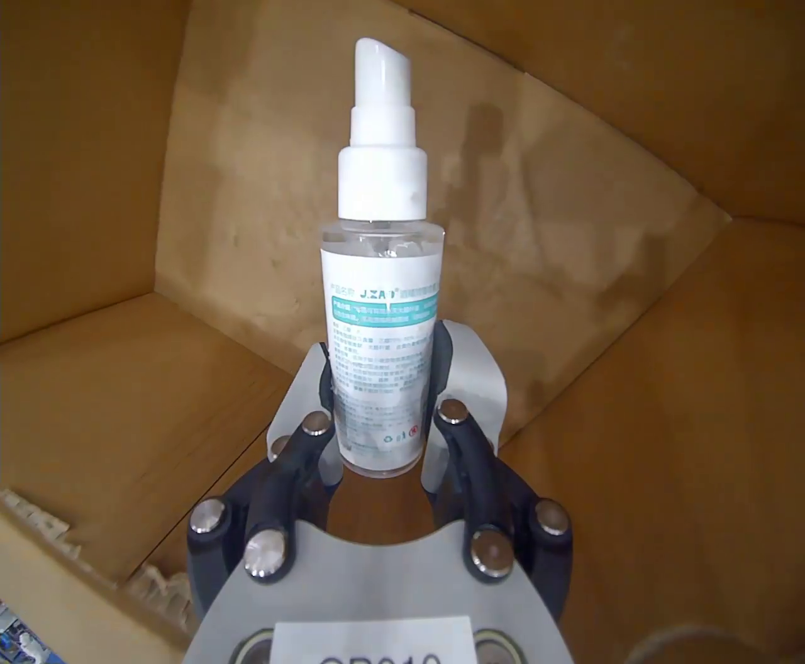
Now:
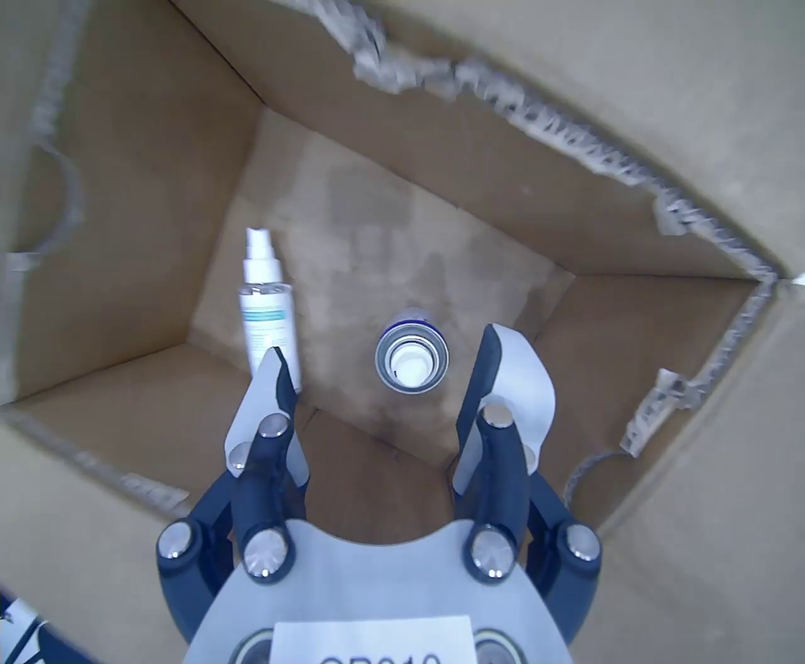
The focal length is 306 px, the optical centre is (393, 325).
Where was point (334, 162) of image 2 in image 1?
[310, 5]
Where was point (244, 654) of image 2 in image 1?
on the gripper
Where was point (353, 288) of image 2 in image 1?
hidden
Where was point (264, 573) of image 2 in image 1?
on the gripper
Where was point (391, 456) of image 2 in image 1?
hidden
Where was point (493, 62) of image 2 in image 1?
out of view
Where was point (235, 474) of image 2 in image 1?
on the gripper
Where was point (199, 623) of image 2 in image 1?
on the gripper
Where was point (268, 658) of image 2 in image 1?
on the gripper
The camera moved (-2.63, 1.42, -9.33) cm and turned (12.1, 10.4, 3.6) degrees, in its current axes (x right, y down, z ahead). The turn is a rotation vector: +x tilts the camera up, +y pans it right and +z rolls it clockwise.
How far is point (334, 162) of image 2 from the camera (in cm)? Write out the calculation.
Match in image 1: (310, 5)
Lens distortion: too large to triangulate
Estimated depth ≈ 24.6 cm
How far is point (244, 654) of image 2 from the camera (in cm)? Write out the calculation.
Match in image 1: it moves with the camera, so can't triangulate
Estimated depth ≈ 4.3 cm
